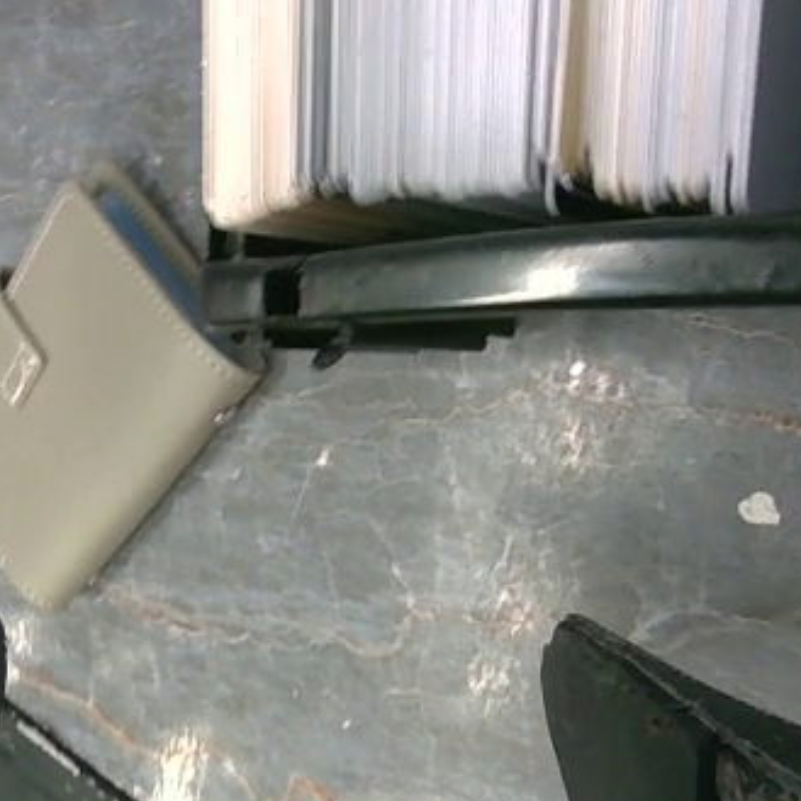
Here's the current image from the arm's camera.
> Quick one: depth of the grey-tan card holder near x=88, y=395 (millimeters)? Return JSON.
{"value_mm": 255}
